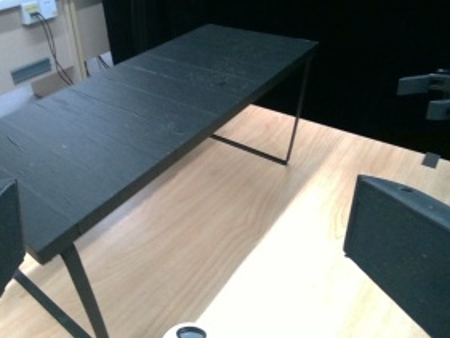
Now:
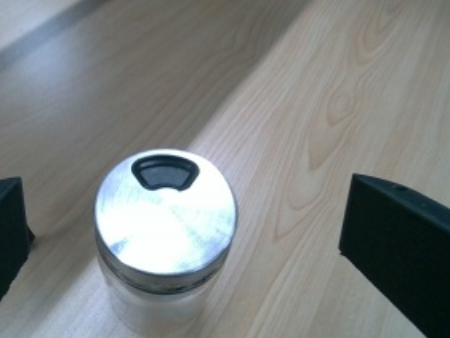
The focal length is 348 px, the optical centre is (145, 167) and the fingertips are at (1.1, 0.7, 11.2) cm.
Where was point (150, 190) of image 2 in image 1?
out of view
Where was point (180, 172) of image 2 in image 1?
[199, 336]
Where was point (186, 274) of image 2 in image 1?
out of view
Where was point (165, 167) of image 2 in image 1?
[192, 332]
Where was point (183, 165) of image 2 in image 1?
[200, 332]
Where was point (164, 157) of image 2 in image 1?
[192, 327]
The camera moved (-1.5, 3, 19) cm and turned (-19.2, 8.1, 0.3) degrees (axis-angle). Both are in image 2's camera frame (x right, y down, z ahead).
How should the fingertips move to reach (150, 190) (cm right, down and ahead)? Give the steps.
In image 1: out of view, so can't triangulate
Estimated depth ≈ 15.2 cm
Right of the camera = (x - centre x) × depth / focal length = (150 - 145) × 15.2 / 348 = 0.2 cm
Down from the camera = (y - centre y) × depth / focal length = (190 - 167) × 15.2 / 348 = 1.0 cm
From the fingertips = (right, down, depth) - fingertips = (0.2, 1.0, 15.2) - (1.1, 0.7, 11.2) = (-0.9, 0.3, 4.0) cm
Between the fingers? no
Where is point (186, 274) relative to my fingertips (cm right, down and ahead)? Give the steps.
In image 1: out of view, so can't triangulate
Estimated depth ≈ 13.1 cm
Right of the camera = (x - centre x) × depth / focal length = (186 - 145) × 13.1 / 348 = 1.5 cm
Down from the camera = (y - centre y) × depth / focal length = (274 - 167) × 13.1 / 348 = 4.0 cm
From the fingertips = (right, down, depth) - fingertips = (1.5, 4.0, 13.1) - (1.1, 0.7, 11.2) = (0.4, 3.3, 1.9) cm
Between the fingers? no
